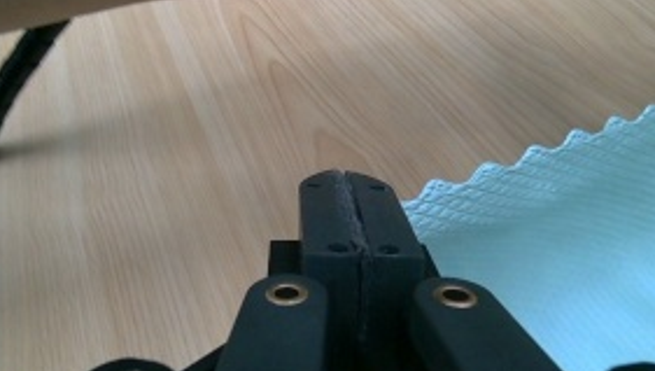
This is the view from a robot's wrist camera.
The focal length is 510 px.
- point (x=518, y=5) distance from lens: 29 centimetres
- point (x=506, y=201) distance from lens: 19 centimetres
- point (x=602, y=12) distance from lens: 29 centimetres
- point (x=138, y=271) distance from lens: 18 centimetres
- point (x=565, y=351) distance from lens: 16 centimetres
